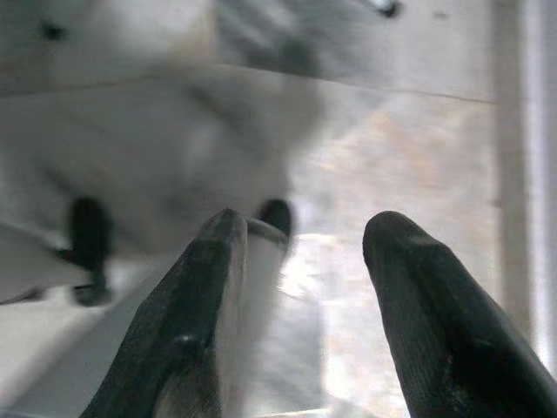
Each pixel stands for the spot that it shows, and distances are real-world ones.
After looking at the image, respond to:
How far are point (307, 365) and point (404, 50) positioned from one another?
1.940 feet

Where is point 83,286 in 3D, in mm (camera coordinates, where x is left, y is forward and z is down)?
(333, 603, 139)

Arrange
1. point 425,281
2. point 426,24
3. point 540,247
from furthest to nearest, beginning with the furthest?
point 426,24, point 540,247, point 425,281

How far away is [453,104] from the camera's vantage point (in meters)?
0.610

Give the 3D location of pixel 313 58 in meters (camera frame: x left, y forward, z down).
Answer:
(-0.066, 0.626, -0.262)

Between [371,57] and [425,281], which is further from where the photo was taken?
[371,57]

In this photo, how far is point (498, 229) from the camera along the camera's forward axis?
0.606 metres

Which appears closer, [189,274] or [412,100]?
[189,274]

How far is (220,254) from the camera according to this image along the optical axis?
71mm

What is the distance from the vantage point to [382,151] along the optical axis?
0.625 meters

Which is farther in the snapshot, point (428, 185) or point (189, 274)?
point (428, 185)

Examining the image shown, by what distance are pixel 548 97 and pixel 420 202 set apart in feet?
0.766

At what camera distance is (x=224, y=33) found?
2.079 feet

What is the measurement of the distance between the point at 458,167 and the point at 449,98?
12.1 cm

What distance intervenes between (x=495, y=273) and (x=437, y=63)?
15.01 inches

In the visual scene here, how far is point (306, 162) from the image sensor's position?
0.633 meters

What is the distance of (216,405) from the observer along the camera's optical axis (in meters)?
0.064

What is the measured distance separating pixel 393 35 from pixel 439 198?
299 mm

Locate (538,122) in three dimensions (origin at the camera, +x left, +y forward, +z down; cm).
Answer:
(-38.8, 51.7, -12.3)

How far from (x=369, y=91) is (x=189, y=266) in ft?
2.043

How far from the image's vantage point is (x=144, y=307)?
0.203ft

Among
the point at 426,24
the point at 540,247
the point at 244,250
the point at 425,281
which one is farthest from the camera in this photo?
the point at 426,24

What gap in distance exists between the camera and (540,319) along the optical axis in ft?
1.748
